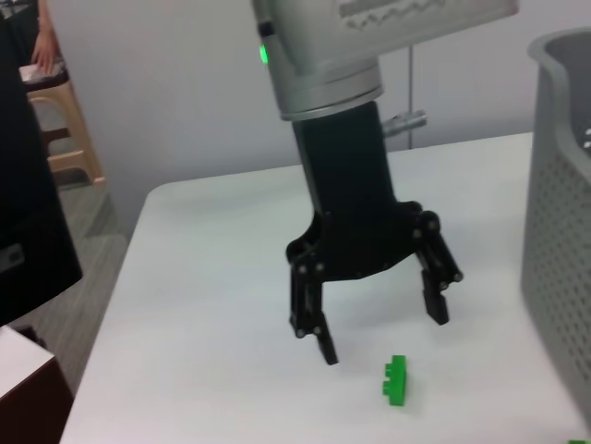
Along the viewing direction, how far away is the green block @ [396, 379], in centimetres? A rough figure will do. It's 37 cm away.
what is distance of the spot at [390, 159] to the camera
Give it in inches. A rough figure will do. Roughly 26 in.
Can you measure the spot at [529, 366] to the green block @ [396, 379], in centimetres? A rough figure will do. They're about 9 cm apart.
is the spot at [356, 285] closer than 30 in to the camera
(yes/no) yes
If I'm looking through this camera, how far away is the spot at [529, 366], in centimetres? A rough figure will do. 38 cm, roughly.
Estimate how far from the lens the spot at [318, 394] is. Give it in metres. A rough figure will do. About 0.39 m from the camera.
